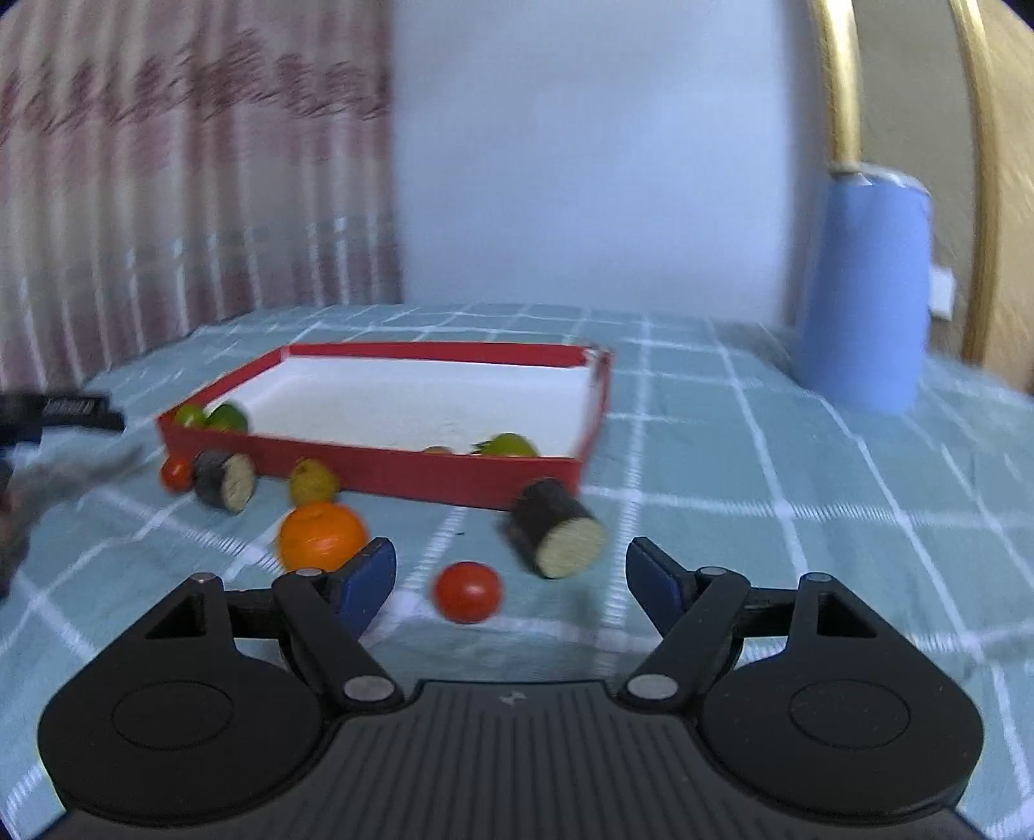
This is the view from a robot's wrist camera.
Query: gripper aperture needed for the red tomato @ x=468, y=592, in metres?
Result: 0.029 metres.
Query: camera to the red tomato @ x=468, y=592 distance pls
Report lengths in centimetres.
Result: 17.9 centimetres.
